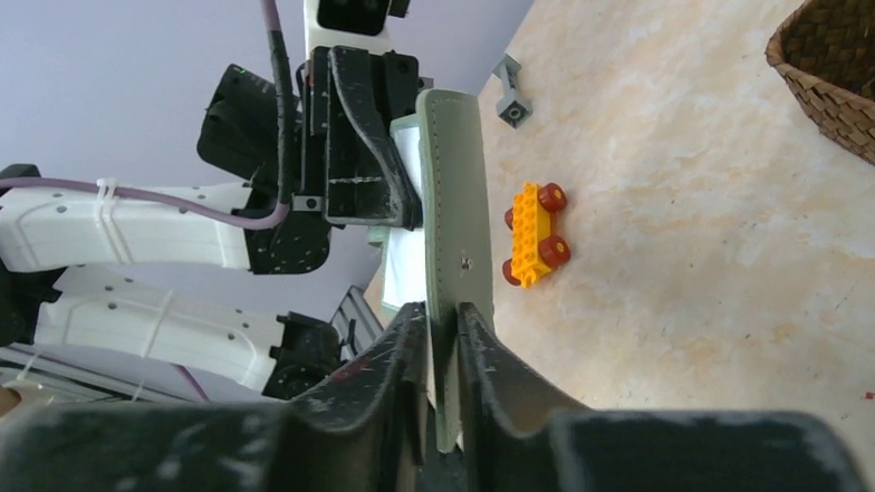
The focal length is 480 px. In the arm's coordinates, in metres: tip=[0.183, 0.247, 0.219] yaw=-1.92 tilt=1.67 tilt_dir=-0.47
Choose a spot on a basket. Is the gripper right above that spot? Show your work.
Basket: at (852, 30)
Going straight down, the gripper lands at: (763, 488)
Gap right in the picture ≈ 0.169 m
Gap up in the picture ≈ 0.174 m
Picture right, in the arm's axes = (cos(yaw), sin(yaw)) = (cos(-1.92), sin(-1.92)) = (-0.342, -0.940)
Picture up, in the arm's axes = (-sin(yaw), cos(yaw)) = (0.940, -0.342)
Move = gap right · picture right + gap up · picture up = 0.169 · (-0.342, -0.940) + 0.174 · (0.940, -0.342) = (0.106, -0.218) m
New position = tip + move = (0.183, 0.247) + (0.106, -0.218) = (0.289, 0.029) m
Length of the move = √(0.106² + (-0.218)²) = 0.242 m
Lined up (within 0.02 m)? 0.242 ≥ 0.02, so no
